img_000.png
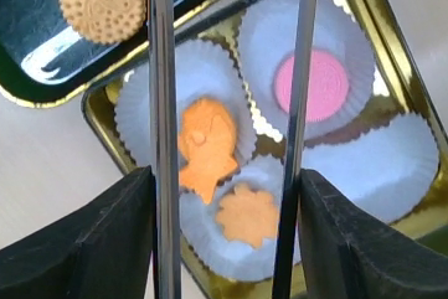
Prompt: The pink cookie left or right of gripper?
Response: right

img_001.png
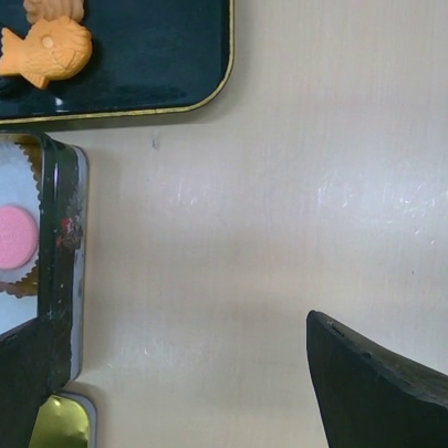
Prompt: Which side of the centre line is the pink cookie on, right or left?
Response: left

